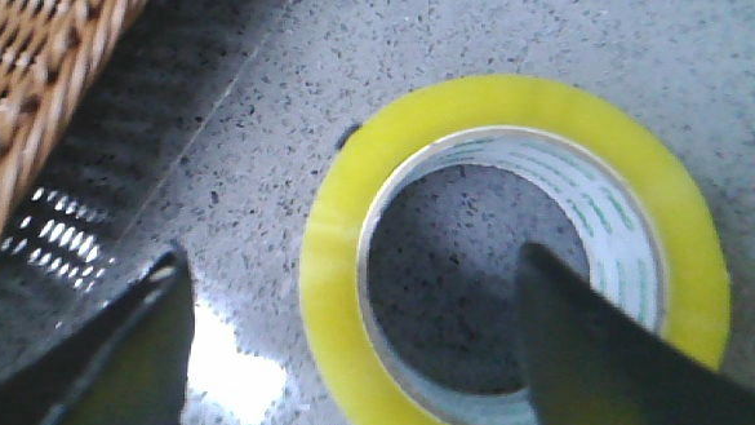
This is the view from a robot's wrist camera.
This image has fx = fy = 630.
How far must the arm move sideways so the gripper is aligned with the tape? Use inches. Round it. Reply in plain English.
3in to the right.
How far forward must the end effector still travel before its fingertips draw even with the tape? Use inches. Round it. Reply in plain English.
2in more.
